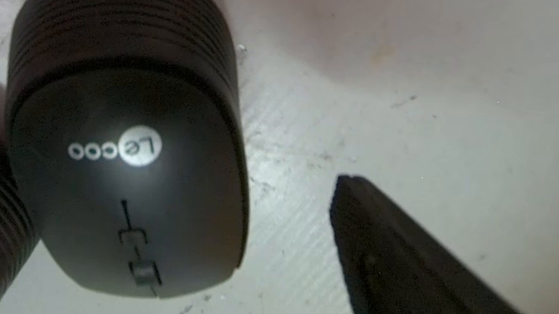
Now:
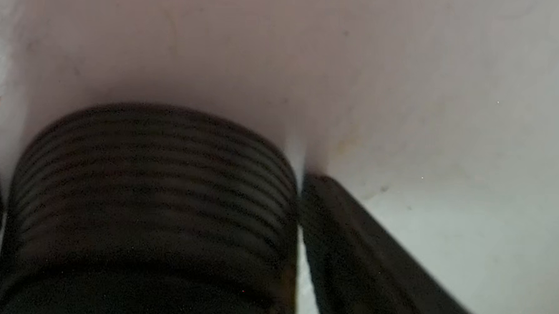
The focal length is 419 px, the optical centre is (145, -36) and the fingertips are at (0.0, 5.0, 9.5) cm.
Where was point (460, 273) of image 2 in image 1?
[479, 182]
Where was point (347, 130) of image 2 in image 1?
[382, 43]
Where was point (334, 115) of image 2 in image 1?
[371, 29]
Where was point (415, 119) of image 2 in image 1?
[437, 35]
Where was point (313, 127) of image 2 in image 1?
[355, 39]
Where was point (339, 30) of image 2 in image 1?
out of view
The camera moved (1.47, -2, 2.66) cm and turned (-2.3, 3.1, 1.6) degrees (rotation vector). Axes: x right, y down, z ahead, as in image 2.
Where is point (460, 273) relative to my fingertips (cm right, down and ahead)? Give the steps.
Match in image 1: (479, 182)
Lens distortion: small
With the camera's turn undone = (479, 182) rotated by (2.3, -3.1, -1.6) degrees = (443, 144)
Shift in y = 144 - 273 = -129 px
Pixels from centre = 144 - (-36) = 180 px
Depth = (focal length * move down - pixels from centre * move ahead) / shift = (419 * (-2) - 180 * 2.66) / (-129) = (-838 - 478.8) / (-129) = -1316.8 / (-129) = 10.2 cm
Right of the camera: about 7.7 cm
Down from the camera: about 7.1 cm
From the fingertips = (right, down, depth) - fingertips = (7.7, 7.1, 10.2) - (0.0, 5.0, 9.5) = (7.7, 2.1, 0.7) cm
If I closed now, would that point be between the fingertips? no
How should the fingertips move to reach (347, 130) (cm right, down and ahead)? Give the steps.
Match in image 1: (382, 43)
Lens distortion: small
With the camera's turn undone = (382, 43) rotated by (2.3, -3.1, -1.6) degrees = (353, 18)
Shift in y = 18 - 130 = -112 px
Pixels from centre = 18 - (-36) = 54 px
Depth = (focal length * move down - pixels from centre * move ahead) / shift = (419 * (-2) - 54 * 2.66) / (-112) = (-838 - 143.64) / (-112) = -981.64 / (-112) = 8.8 cm
Right of the camera: about 4.2 cm
Down from the camera: about 3.3 cm
From the fingertips = (right, down, depth) - fingertips = (4.2, 3.3, 8.8) - (0.0, 5.0, 9.5) = (4.2, -1.7, -0.7) cm
If I closed now, would that point be between the fingertips? no
